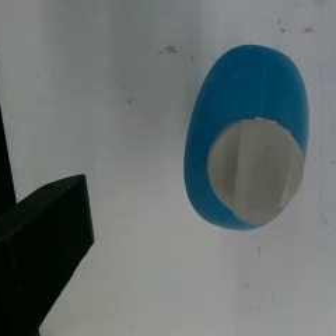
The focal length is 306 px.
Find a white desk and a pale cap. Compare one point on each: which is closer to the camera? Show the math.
White desk: pixel (122, 69), depth ≈ 27.7 cm
Pale cap: pixel (255, 171), depth ≈ 10.1 cm
Comparison: 10.1 < 27.7
Closer to the camera: pale cap
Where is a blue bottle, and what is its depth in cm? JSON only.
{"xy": [246, 119], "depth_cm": 10.5}
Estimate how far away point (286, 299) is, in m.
0.318
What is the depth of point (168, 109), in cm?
28.4
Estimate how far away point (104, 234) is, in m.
0.304
